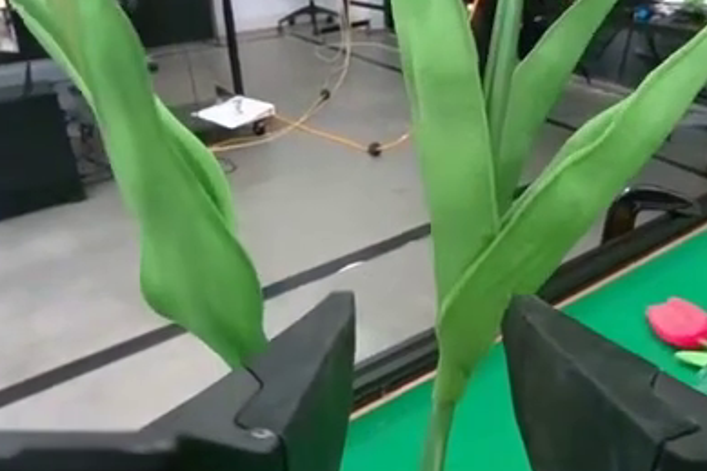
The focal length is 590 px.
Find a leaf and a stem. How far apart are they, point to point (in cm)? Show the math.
Leaf: pixel (438, 51), depth ≈ 12.5 cm
Stem: pixel (500, 70), depth ≈ 13.5 cm
Offset across the image ≈ 1.5 cm
Depth offset = 13.5 - 12.5 = 1.0 cm
Distance = √(offset across the image² + depth offset²) = √(1.5² + 1.0²) = 1.8 cm
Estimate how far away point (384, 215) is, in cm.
231.4
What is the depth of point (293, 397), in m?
0.067
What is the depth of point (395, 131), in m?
3.082
